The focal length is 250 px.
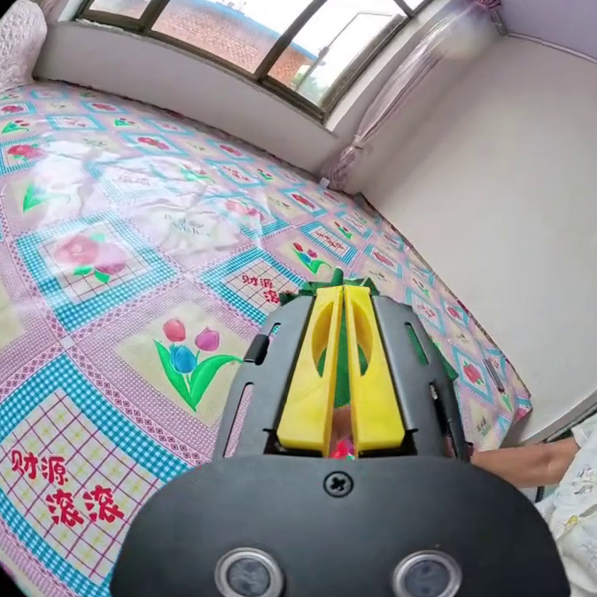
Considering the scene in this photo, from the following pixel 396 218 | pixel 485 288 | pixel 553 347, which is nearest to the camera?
pixel 553 347

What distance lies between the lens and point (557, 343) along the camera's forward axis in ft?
3.11

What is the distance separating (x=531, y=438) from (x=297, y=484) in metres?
1.90

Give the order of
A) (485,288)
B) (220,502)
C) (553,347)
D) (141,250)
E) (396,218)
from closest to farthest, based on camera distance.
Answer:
(220,502), (141,250), (553,347), (485,288), (396,218)

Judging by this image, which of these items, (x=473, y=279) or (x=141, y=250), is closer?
(x=141, y=250)

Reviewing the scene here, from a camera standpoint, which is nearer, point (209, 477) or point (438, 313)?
point (209, 477)

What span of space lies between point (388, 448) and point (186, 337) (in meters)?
0.44

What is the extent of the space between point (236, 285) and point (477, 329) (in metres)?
1.55

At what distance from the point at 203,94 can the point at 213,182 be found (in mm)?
1062

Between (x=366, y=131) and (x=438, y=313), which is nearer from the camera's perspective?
(x=438, y=313)

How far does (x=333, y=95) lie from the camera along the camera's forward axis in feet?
5.80

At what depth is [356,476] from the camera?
48 mm

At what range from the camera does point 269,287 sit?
69.6 cm

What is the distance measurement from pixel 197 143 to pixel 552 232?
7.214 ft

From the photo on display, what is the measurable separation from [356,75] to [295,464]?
2556 millimetres

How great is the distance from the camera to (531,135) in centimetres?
100.3

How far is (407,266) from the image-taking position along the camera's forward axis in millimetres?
1562

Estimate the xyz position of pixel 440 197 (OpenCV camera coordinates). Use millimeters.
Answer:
(1068, -787, 1622)

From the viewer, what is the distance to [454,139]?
1497mm

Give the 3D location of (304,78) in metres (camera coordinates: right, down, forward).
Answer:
(-0.050, -1.870, 1.660)

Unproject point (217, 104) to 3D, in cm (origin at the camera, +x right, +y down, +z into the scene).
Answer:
(-64.7, -135.6, 144.6)

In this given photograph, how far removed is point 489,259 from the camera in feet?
4.37

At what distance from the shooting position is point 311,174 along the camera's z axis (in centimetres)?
201.9
